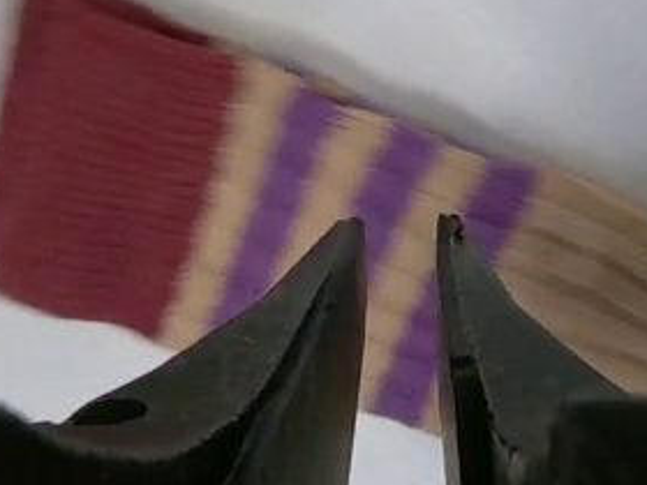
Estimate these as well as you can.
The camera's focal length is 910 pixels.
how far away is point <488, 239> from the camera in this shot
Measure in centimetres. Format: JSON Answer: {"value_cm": 18.8}
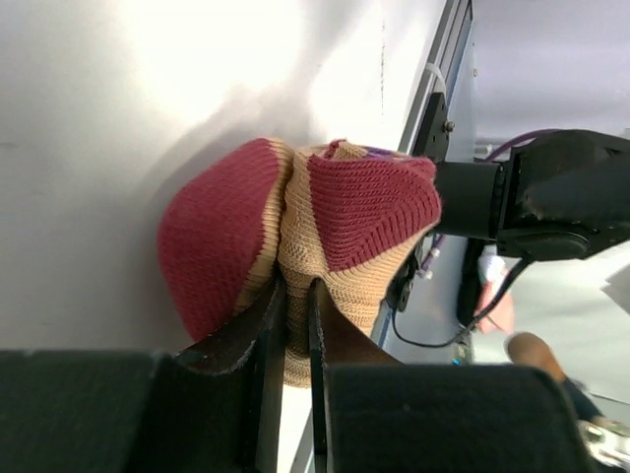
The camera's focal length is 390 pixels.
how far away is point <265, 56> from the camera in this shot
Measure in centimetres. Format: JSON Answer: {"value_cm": 14.6}
